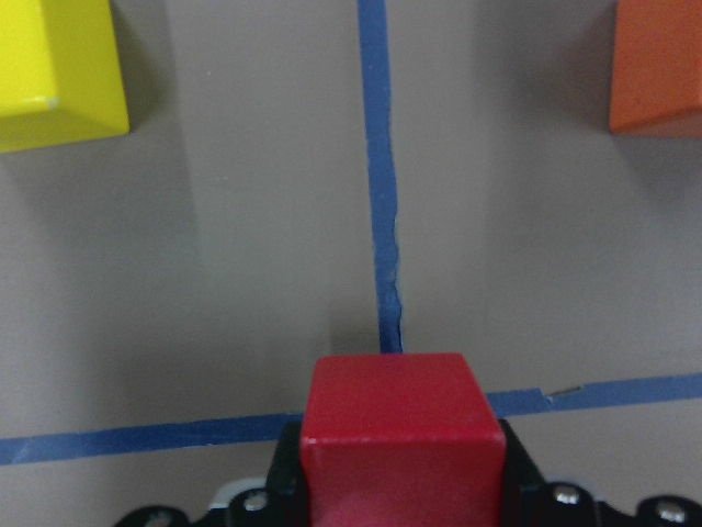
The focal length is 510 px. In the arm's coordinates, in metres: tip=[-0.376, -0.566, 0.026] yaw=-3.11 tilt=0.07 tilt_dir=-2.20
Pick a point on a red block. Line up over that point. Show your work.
Red block: at (403, 444)
Going straight down, the gripper lands at: (393, 448)
Error right in the image ≈ -0.002 m
Error up in the image ≈ 0.018 m
Image right, in the arm's axes = (cos(yaw), sin(yaw)) = (cos(-3.11), sin(-3.11)) = (-1.000, -0.032)
Image up, in the arm's axes = (-sin(yaw), cos(yaw)) = (0.032, -1.000)
Move = error right × image right + error up × image up = -0.002 × (-1.000, -0.032) + 0.018 × (0.032, -1.000) = (0.003, -0.018) m
Goal = tip + move = (-0.376, -0.566) + (0.003, -0.018) = (-0.373, -0.584) m
Distance to move = √(0.003² + (-0.018)²) = 0.018 m
Already lined up (within 0.02 m)? 0.018 < 0.02, so yes
